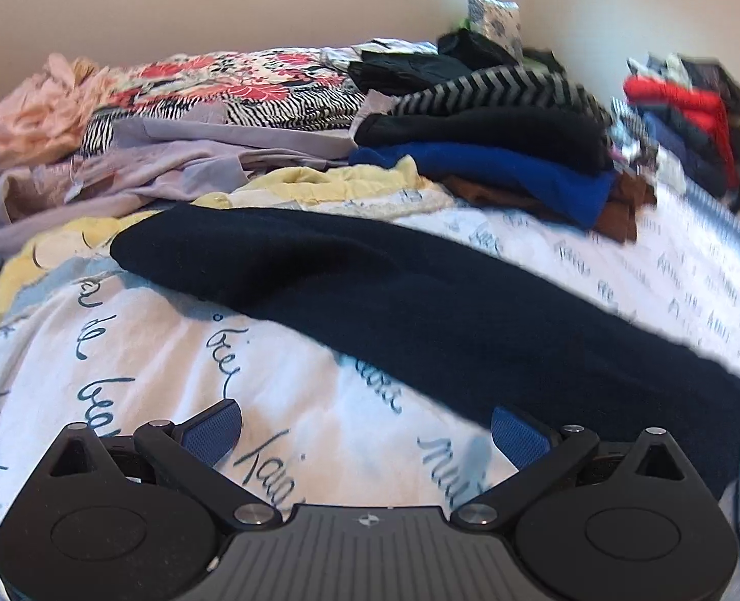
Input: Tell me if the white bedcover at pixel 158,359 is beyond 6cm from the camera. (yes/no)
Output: yes
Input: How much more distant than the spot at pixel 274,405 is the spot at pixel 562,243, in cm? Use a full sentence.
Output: Relative to the camera, the spot at pixel 562,243 is deeper than the spot at pixel 274,405 by 13.2cm.
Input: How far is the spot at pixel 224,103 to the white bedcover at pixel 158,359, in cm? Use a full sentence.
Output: Between the spot at pixel 224,103 and the white bedcover at pixel 158,359, the distance is 47.2cm.
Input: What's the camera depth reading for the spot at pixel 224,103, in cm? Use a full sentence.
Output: The image puts the spot at pixel 224,103 at a depth of 47.3cm.
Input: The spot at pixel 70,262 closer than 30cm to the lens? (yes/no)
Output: yes
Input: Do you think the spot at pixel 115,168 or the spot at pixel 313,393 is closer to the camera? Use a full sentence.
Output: Between the spot at pixel 313,393 and the spot at pixel 115,168, the nearer to the camera turns out to be the spot at pixel 313,393.
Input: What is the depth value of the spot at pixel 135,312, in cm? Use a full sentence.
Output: Measured from the camera, the spot at pixel 135,312 is 14.9cm away.
